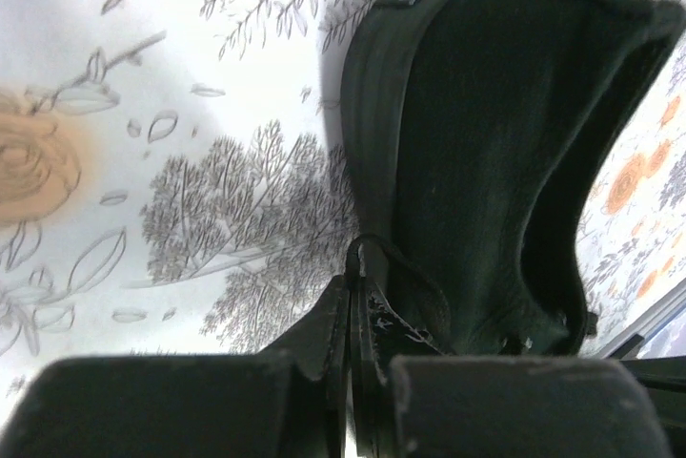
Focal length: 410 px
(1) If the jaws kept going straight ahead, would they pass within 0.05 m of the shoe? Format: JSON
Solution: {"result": false}
